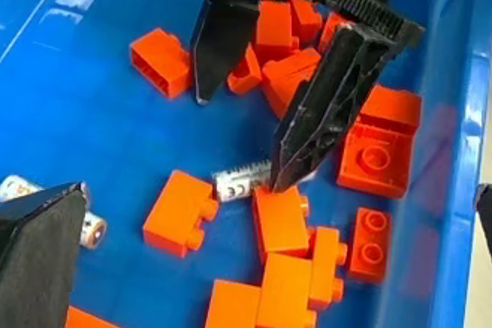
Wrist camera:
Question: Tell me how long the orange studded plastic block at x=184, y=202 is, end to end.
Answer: 3.1 cm.

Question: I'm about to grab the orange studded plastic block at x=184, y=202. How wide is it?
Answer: 1.9 cm.

